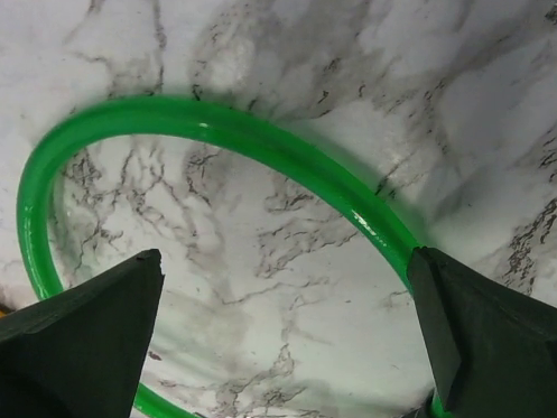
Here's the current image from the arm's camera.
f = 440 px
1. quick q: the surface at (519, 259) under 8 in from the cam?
Yes
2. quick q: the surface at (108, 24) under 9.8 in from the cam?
Yes
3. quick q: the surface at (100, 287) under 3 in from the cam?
No
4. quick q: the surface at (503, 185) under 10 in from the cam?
Yes
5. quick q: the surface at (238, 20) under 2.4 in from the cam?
No
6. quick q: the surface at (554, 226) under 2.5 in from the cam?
No
